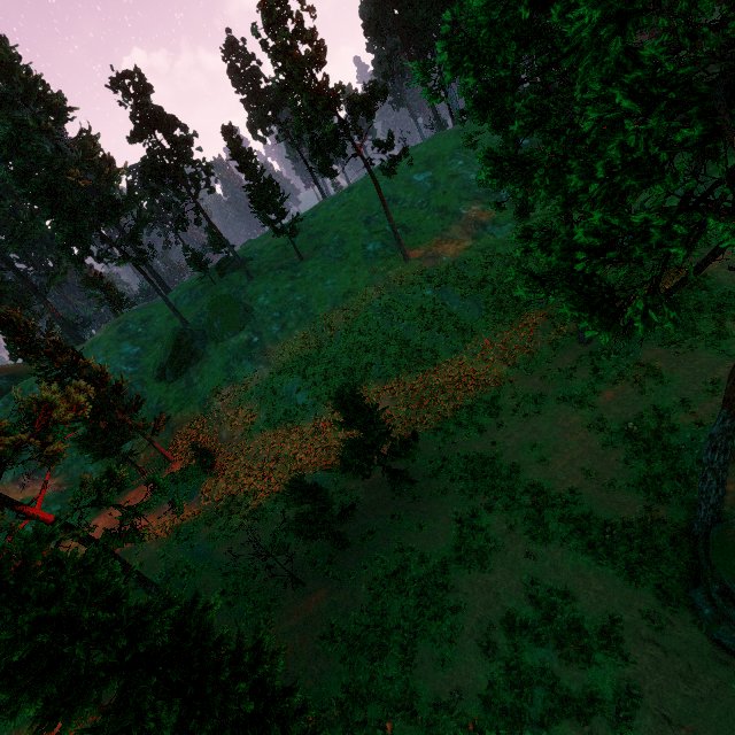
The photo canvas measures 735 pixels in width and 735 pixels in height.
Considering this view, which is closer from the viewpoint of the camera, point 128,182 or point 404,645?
point 404,645

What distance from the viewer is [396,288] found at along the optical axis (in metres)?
38.4

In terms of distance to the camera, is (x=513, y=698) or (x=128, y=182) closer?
(x=513, y=698)

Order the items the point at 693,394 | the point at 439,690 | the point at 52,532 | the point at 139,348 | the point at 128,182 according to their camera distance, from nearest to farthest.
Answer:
the point at 52,532, the point at 439,690, the point at 693,394, the point at 139,348, the point at 128,182

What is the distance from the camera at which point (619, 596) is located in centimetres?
1529

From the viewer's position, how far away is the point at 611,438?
2033 cm

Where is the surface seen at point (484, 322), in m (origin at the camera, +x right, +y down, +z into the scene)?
(9.91, -3.86, 31.23)

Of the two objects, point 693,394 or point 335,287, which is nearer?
point 693,394

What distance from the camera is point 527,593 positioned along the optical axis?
1678 cm

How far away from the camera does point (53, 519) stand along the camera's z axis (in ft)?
49.3

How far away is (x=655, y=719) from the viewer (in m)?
12.5

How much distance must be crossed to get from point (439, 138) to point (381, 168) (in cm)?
2746

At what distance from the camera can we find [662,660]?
13.4 meters

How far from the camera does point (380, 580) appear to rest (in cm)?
1912

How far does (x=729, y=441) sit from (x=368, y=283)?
32676 mm

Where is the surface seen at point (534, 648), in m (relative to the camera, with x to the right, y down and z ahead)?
(6.82, 11.46, 15.00)

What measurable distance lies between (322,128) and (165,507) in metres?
33.3

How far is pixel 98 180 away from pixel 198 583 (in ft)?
203

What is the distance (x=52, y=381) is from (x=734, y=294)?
4646 centimetres

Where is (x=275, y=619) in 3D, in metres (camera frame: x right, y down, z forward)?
(-4.95, 13.49, 19.67)

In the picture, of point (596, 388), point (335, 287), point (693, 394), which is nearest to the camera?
point (693, 394)

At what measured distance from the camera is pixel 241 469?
30.3 meters

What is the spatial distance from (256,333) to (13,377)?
3783cm
